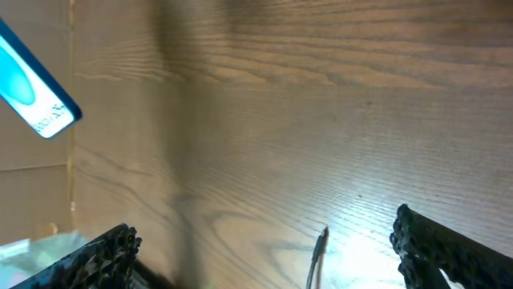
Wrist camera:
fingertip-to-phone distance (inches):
8.3
